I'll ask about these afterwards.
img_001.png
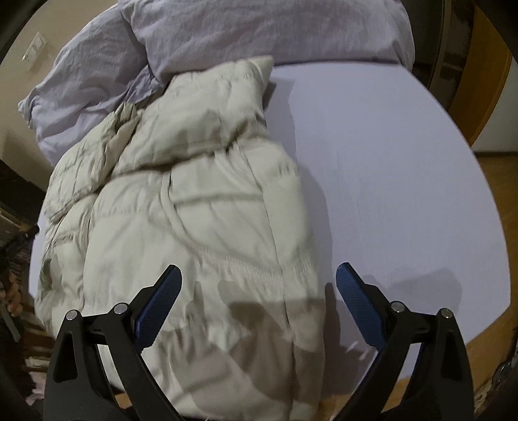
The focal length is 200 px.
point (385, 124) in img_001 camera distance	8 in
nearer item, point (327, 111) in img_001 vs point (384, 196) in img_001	point (384, 196) in img_001
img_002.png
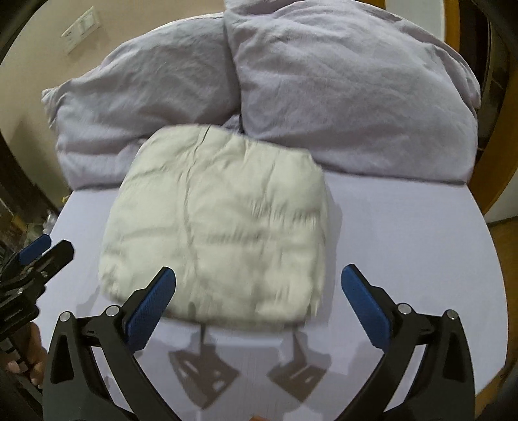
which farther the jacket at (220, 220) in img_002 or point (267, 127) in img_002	point (267, 127) in img_002
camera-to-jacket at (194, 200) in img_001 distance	7 in
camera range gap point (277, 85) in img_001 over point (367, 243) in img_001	5 in
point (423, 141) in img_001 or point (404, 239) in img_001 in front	point (404, 239) in img_001
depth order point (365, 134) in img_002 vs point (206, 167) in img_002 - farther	point (365, 134) in img_002
